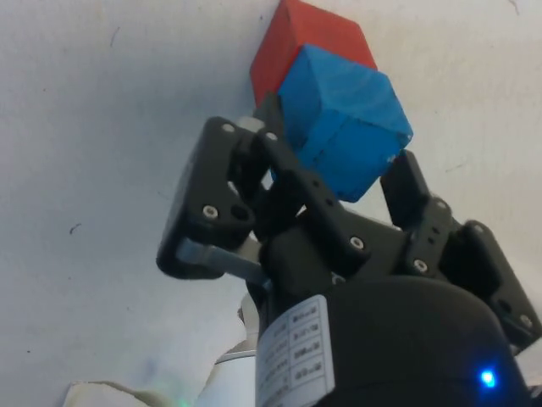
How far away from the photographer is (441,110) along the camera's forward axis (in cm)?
35.4

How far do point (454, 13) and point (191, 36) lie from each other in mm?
152

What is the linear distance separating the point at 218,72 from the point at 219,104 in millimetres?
23

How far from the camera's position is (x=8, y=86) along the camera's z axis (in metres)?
0.302

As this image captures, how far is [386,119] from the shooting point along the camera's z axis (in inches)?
8.97

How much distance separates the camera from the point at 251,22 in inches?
11.37

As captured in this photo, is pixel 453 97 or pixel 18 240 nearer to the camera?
pixel 453 97

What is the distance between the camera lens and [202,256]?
15.1 cm

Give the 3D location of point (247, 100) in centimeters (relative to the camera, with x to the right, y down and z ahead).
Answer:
(-1.6, -7.1, 32.8)

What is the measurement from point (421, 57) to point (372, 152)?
11.9cm

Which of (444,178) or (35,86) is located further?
(444,178)

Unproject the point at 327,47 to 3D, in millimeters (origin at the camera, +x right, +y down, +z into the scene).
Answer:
(27, -82, 256)

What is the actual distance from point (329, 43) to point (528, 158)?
0.223m

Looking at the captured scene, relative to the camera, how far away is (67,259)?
1.404ft

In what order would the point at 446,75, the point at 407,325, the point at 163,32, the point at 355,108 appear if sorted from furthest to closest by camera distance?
the point at 446,75
the point at 163,32
the point at 355,108
the point at 407,325

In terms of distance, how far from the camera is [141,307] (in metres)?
0.495

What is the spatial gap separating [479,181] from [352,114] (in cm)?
23.4

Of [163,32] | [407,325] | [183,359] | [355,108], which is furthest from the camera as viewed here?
[183,359]

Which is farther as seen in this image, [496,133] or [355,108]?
[496,133]

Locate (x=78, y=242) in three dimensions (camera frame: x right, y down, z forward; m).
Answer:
(-0.155, 0.024, 0.413)

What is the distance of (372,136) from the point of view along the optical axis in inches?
8.91

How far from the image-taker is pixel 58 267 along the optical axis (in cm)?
43.4

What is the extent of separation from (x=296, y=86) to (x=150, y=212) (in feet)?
0.640
